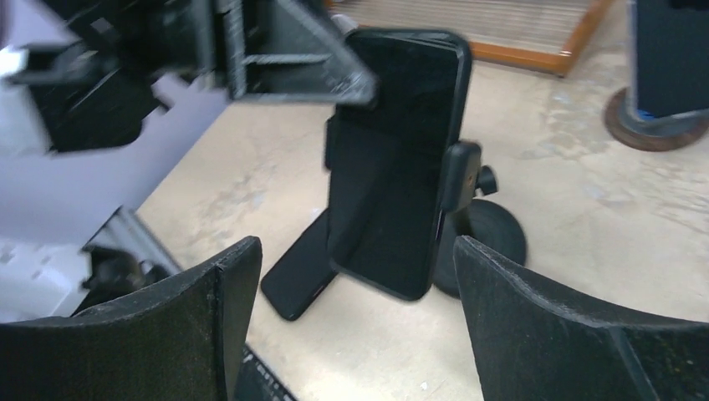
**right or left: where does the phone at (397,134) have to go to get to the round stand at (648,137)?**
right

**camera-relative depth of the round stand at (648,137) versus the phone at (397,134): closer or farther?**
farther

